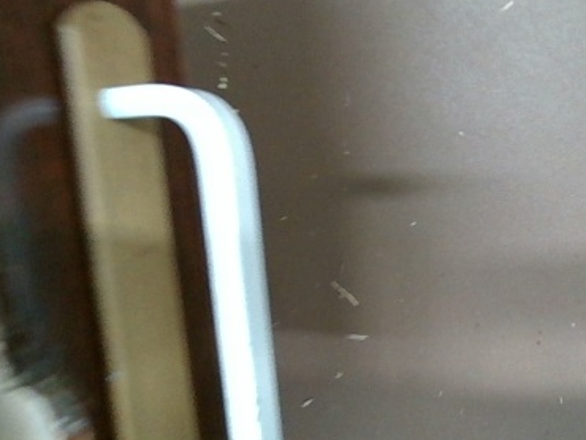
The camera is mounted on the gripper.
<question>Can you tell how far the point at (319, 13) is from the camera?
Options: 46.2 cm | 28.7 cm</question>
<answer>28.7 cm</answer>
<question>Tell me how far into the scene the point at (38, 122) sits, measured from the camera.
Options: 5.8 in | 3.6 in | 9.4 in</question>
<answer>5.8 in</answer>
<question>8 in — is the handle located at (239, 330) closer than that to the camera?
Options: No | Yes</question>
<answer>Yes</answer>
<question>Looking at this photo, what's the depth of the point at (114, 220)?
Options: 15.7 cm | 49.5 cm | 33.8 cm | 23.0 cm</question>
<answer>15.7 cm</answer>
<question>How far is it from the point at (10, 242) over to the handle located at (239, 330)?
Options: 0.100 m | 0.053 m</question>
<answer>0.053 m</answer>
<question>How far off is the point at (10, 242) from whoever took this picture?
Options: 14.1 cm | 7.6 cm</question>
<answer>14.1 cm</answer>
